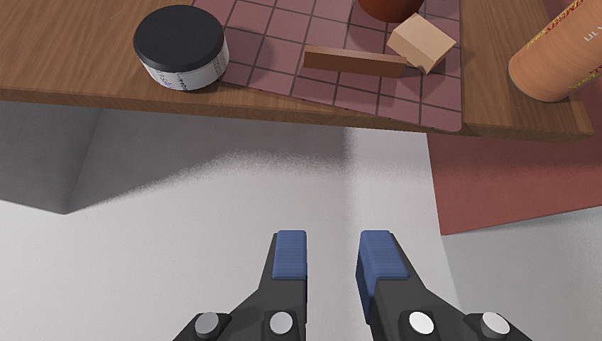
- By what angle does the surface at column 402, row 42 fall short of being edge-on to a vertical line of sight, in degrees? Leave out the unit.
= 0
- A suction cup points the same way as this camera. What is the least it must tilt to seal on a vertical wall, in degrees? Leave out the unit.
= 69
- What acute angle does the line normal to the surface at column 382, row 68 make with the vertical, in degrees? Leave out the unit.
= 90
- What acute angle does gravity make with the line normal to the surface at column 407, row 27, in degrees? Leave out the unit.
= 0
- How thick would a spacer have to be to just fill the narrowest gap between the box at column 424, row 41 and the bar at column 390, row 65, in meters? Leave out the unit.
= 0.02
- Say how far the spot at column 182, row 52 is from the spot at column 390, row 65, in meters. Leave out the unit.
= 0.21
